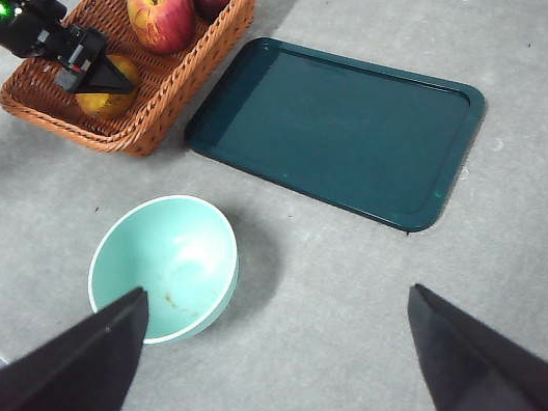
From the fingertips, the distance to the teal-green bowl @ (165, 266) comes to 31.7 centimeters.
The separation between the fingertips and the yellow-brown fruit @ (108, 96) measures 42.2 centimeters.
Ignoring sideways offset, the plate @ (338, 129) is ahead of the fingertips along the gripper's axis by 34.2 centimeters.
The side-to-side move that centers the gripper on the plate @ (338, 129) is 5.9 centimeters to the right.
